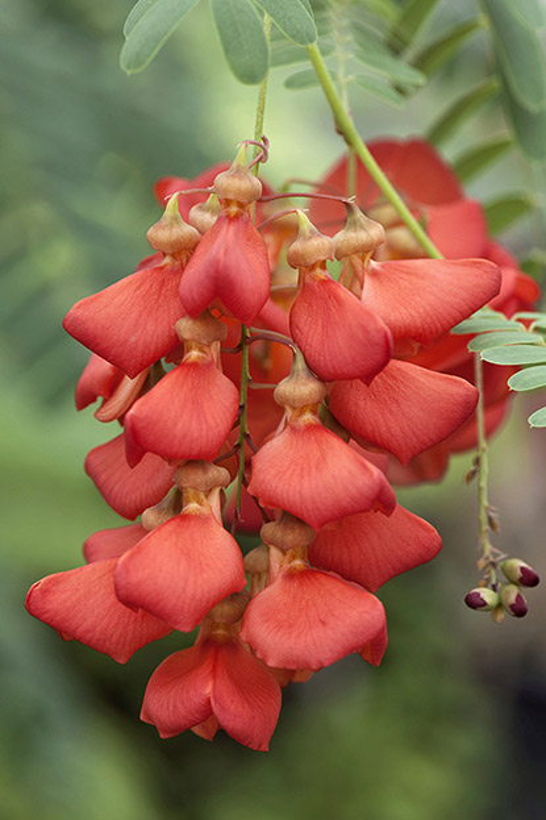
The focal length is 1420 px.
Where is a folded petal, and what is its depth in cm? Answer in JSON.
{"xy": [404, 408], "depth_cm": 18.3}
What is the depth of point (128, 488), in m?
0.197
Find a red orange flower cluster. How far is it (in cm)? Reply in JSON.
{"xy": [284, 436], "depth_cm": 18.3}
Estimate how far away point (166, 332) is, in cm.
18.5
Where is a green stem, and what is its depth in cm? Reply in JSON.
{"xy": [365, 152], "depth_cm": 22.2}
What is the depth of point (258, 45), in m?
0.188
